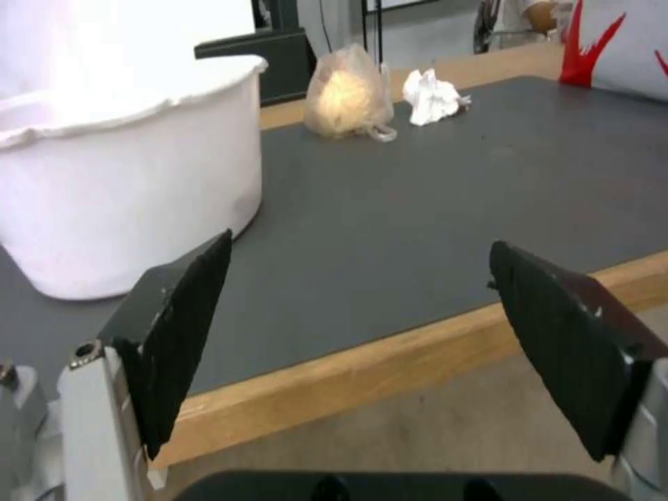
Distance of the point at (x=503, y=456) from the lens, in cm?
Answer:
94.0
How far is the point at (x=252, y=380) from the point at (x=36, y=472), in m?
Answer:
0.104
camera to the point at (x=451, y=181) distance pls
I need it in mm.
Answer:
298
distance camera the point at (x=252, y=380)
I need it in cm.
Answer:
16.8
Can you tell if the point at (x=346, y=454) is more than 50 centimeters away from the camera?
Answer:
yes
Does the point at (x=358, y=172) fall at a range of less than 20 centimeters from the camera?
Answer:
no
